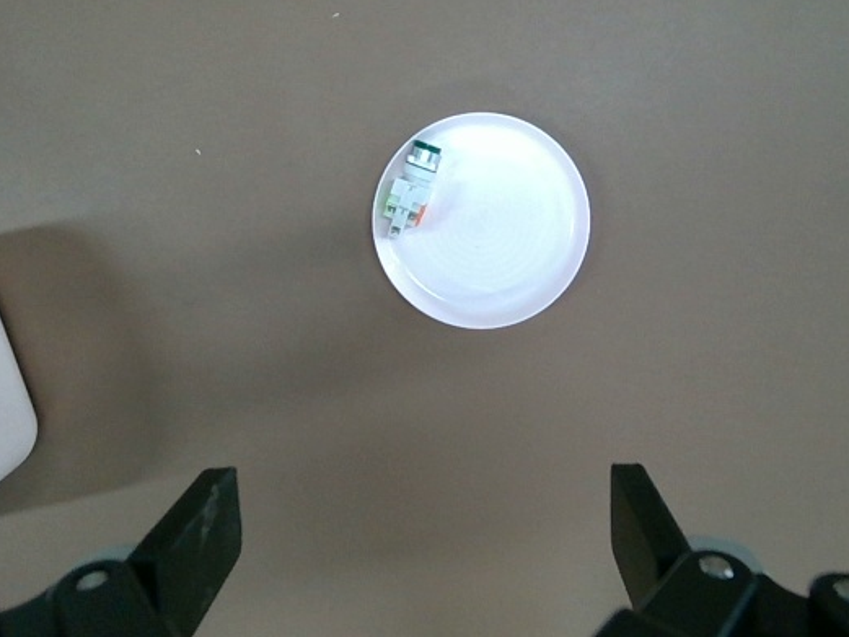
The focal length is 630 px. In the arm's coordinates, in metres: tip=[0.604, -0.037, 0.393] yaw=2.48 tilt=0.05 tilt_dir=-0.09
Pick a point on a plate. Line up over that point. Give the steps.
Plate: pixel (497, 250)
Spot straight below the gripper: (468, 252)
Gap right in the picture ≈ 0.025 m
Gap up in the picture ≈ 0.002 m
Picture right, in the arm's axes = (cos(yaw), sin(yaw)) = (cos(2.48), sin(2.48)) = (-0.789, 0.614)
Picture up, in the arm's axes = (-sin(yaw), cos(yaw)) = (-0.614, -0.789)
Move = gap right × picture right + gap up × picture up = 0.025 × (-0.789, 0.614) + 0.002 × (-0.614, -0.789) = (-0.021, 0.014) m
New position = tip + move = (0.604, -0.037) + (-0.021, 0.014) = (0.583, -0.023) m
Distance to move = √((-0.021)² + 0.014²) = 0.025 m
Lined up already (within 0.02 m)? 0.025 ≥ 0.02, so no
